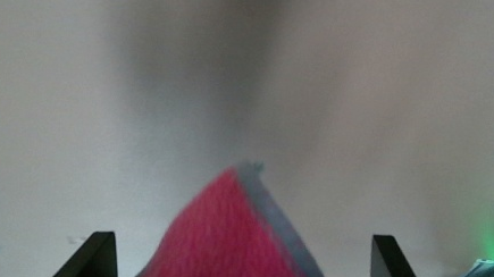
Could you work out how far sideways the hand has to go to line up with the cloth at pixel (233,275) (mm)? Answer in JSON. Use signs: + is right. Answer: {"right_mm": -3}
